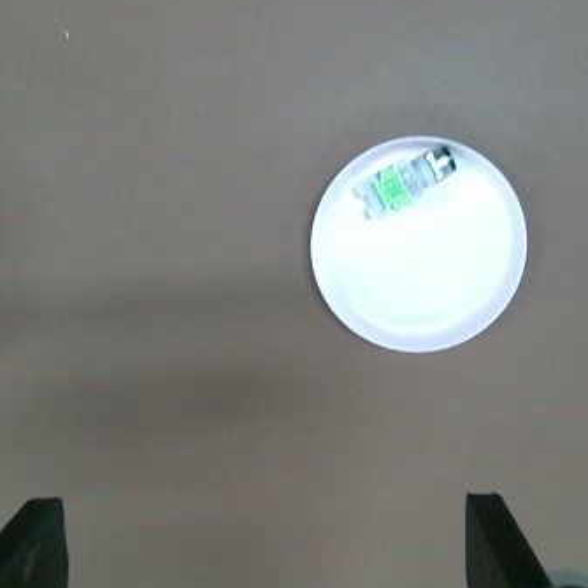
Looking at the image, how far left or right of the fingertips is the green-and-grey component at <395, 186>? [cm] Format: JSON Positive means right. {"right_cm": 8}
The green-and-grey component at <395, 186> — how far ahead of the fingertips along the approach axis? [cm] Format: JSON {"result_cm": 41}
